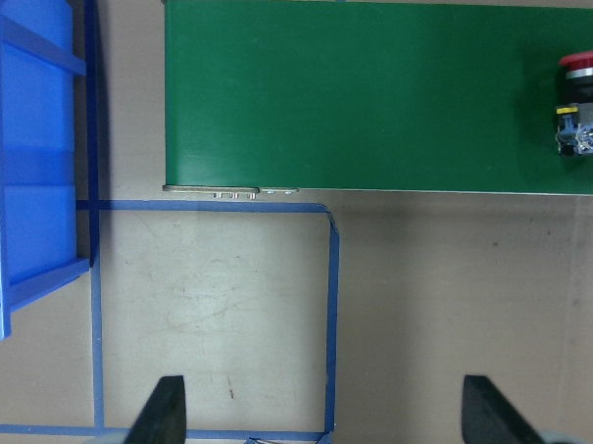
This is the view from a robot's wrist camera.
- camera-to-pixel (183, 232) minus camera-to-pixel (490, 182) (m)? Tell me briefly.
- Pixel (183, 232) sits 0.074 metres further back.
- I'd like the distance from the camera to pixel (328, 153). In m, please. Tell me briefly.
- Its depth is about 0.376 metres.
- ok so pixel (379, 261) and pixel (276, 34), which one is further away from the camera in this shot
Tell me briefly.
- Pixel (379, 261) is further away.
- Camera-to-pixel (530, 347) range (m)? Tell me briefly.
- Pixel (530, 347) sits about 0.465 metres away.
- Depth to pixel (545, 395), please. In m, please. Tell me briefly.
- Maybe 0.470 metres.
- Pixel (276, 34) to pixel (379, 261), how far (m)? Tell me briefly.
- I get 0.232 metres.
- In three-dimensional space, how far apart are pixel (530, 347) and pixel (328, 153) (m)? Tell me briefly.
- Best guess: 0.295 metres.
